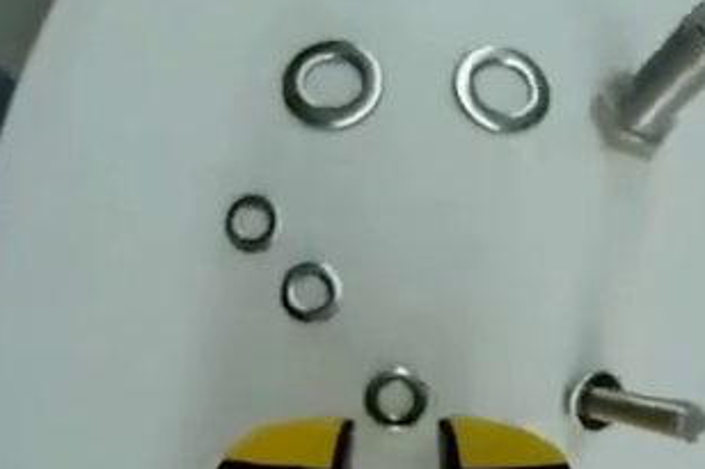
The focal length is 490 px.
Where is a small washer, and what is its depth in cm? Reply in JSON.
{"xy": [312, 271], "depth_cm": 15.0}
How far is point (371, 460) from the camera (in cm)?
13.4
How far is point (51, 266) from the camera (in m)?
0.151
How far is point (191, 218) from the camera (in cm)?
15.5
